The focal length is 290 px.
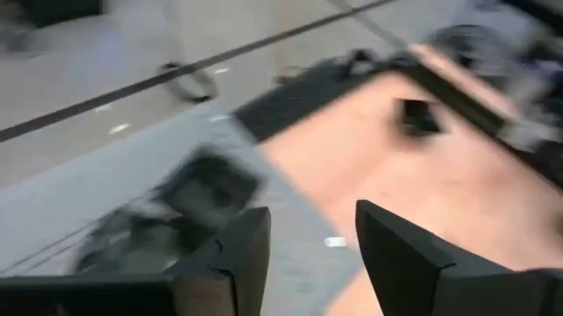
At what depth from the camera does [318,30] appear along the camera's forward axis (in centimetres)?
233.4

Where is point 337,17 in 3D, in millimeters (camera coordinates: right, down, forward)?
(475, -1275, 2509)

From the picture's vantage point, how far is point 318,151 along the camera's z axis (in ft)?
1.65

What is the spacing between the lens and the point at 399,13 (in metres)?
2.77

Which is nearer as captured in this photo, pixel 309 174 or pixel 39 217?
pixel 39 217

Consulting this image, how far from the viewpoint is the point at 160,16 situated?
2.06m

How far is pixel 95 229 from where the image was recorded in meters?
0.22

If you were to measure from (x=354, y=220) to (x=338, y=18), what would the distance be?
2.48 metres

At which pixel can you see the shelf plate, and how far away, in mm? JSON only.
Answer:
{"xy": [207, 179], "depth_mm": 242}

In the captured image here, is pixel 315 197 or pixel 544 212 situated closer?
pixel 315 197

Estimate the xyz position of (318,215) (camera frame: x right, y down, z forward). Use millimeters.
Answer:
(32, 51, 267)

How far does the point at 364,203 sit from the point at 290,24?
8.153ft

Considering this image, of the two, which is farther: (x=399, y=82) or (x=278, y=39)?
(x=278, y=39)

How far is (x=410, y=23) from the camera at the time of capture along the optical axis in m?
2.68

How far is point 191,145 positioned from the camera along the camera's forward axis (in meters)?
0.28

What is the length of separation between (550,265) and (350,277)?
43.6 centimetres

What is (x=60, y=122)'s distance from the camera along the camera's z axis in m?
1.41

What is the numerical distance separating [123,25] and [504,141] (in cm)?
224.2
